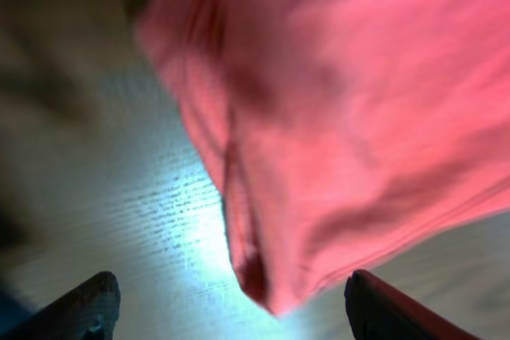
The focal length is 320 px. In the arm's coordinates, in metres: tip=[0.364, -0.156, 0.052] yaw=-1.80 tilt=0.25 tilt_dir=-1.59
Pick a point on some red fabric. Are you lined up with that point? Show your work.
Red fabric: at (328, 146)
Going straight down, the gripper lands at: (201, 197)
Offset right in the image: about 0.059 m
Offset up in the image: about 0.024 m
Image right, in the arm's axes = (cos(yaw), sin(yaw)) = (cos(-1.80), sin(-1.80)) = (-0.227, -0.974)
Image up, in the arm's axes = (-sin(yaw), cos(yaw)) = (0.974, -0.227)
Move = offset right * image right + offset up * image up = 0.059 * (-0.227, -0.974) + 0.024 * (0.974, -0.227) = (0.010, -0.063) m
Target = tip + move = (0.364, -0.156) + (0.010, -0.063) = (0.374, -0.219) m
Length of the move = sqrt(0.010^2 + (-0.063)^2) = 0.064 m
Lined up (within 0.02 m)? 0.064 >= 0.02, so no
